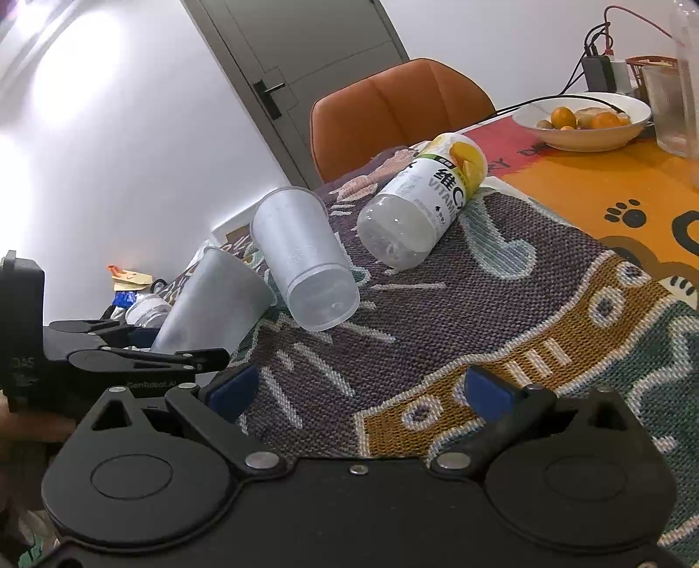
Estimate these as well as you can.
> Going by depth from the camera, is the point at [314, 271] the nearer one relative to the point at [233, 37]? Yes or no?
yes
> What depth does the camera see the point at [226, 532] at? Give it in centimetres. Digits only.
4
> How much deeper does the point at [310, 71] sit in the image than the point at [461, 245]? Give it in centimetres. Digits only.
111
> Can you tell if the point at [138, 123] is closer to the camera than the point at [476, 383]? Yes or no?
no
> Estimate the real-world distance between the point at [461, 245] and the point at [314, 271]. Give it in centimetres. Digits only.
12
> how far away is the point at [226, 532] from the point at [476, 383]
Give it in centimetres. Digits only.
10
